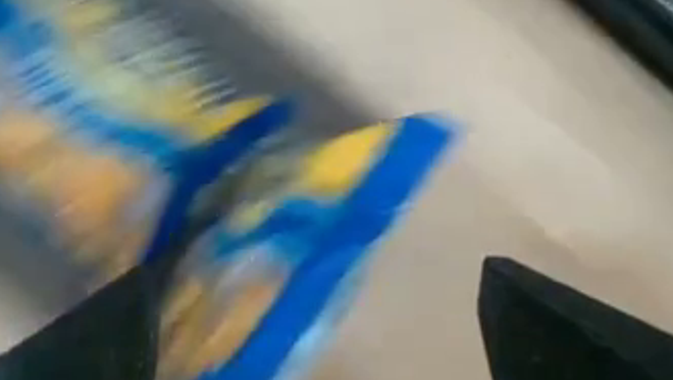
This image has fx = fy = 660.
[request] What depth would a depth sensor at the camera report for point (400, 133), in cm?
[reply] About 19.4 cm
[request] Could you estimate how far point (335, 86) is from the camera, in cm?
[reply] About 31.6 cm
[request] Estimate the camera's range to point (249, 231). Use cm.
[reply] About 20.1 cm
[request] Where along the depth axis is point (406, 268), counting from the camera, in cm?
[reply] About 32.0 cm
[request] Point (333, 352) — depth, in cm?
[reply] About 31.0 cm
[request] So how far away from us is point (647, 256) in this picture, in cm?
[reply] About 34.7 cm
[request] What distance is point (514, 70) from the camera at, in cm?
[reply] About 33.6 cm
